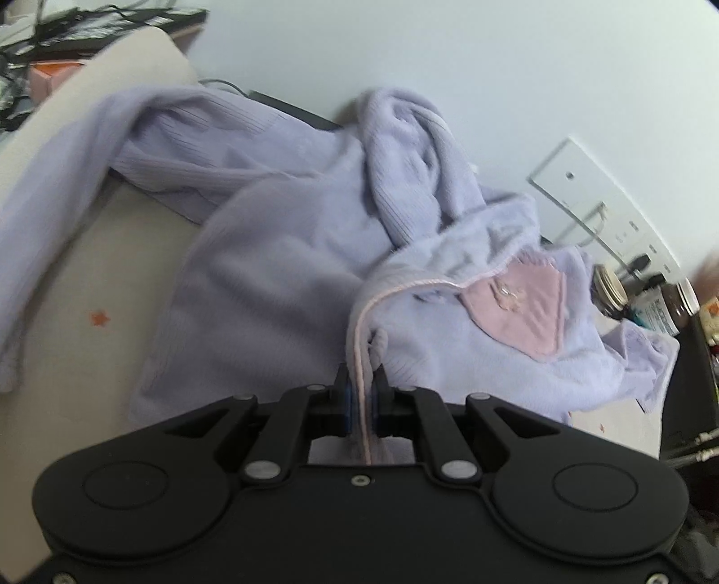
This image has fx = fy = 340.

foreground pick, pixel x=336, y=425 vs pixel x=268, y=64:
Pixel x=336, y=425.
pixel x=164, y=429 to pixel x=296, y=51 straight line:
41.2 cm.
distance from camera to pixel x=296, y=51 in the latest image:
31.9 cm.
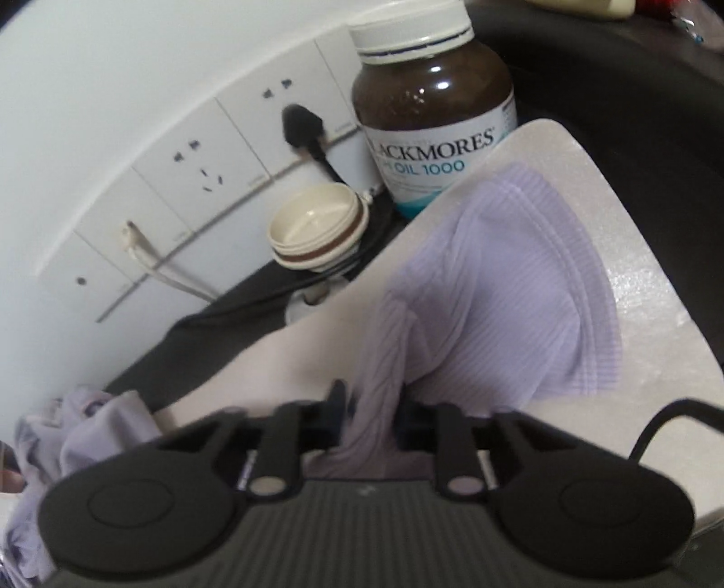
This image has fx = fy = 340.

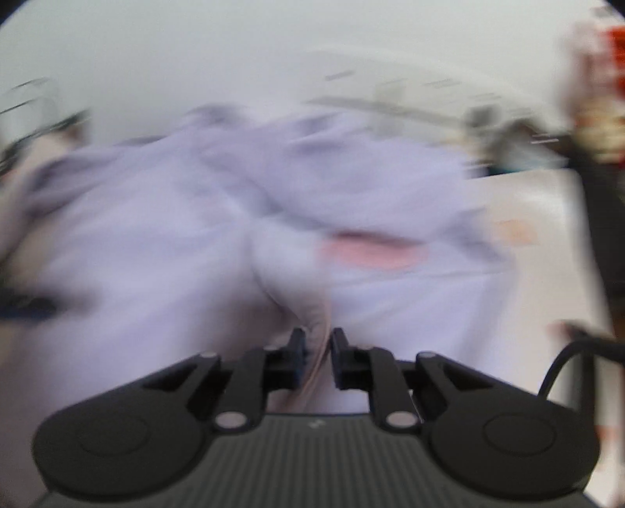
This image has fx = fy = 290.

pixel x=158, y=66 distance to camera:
36.2 cm.
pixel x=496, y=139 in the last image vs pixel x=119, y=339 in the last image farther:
Pixel x=496, y=139 in the last image.
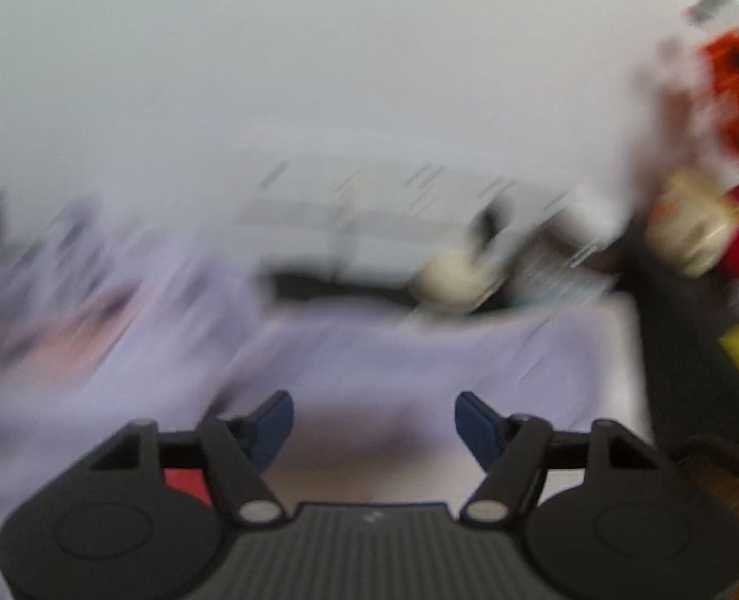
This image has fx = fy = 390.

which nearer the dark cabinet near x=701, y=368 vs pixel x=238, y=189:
The dark cabinet near x=701, y=368.
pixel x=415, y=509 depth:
5.6 cm.
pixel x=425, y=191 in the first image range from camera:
28.1 cm.
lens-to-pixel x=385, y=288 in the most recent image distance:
44.0 cm.
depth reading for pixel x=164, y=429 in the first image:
6.9 cm.
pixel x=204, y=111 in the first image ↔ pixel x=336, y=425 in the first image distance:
24.8 cm.
